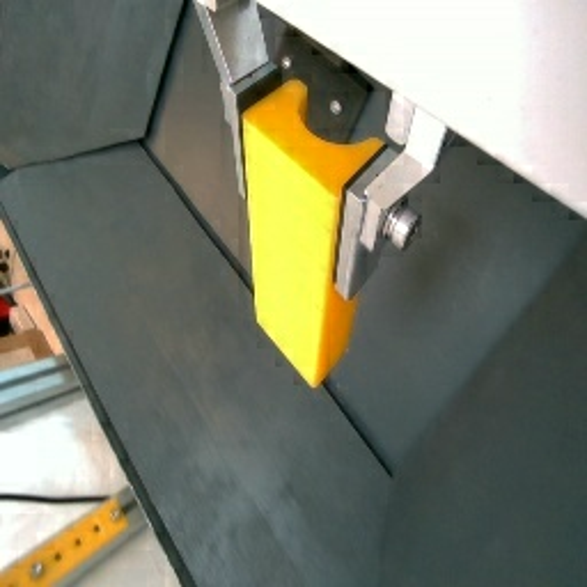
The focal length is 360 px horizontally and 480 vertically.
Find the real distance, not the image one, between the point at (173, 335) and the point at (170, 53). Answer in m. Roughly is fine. 0.31 meters.
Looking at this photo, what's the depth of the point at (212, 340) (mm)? 434 millimeters.
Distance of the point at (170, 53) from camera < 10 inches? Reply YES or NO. NO.
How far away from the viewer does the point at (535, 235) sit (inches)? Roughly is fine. 12 inches.
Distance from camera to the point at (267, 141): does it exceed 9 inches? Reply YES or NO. NO.
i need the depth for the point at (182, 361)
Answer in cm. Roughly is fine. 43 centimeters.
